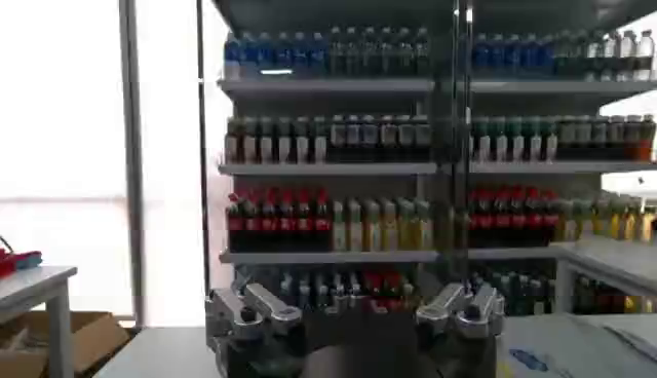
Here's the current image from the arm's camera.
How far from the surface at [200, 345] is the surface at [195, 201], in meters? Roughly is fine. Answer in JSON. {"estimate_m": 1.56}
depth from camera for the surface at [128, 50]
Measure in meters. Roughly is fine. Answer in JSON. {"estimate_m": 1.92}
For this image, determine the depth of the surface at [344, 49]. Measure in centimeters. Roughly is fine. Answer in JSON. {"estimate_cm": 143}
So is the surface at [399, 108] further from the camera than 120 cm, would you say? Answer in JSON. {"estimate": true}
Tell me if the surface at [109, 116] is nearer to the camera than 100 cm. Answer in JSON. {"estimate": false}
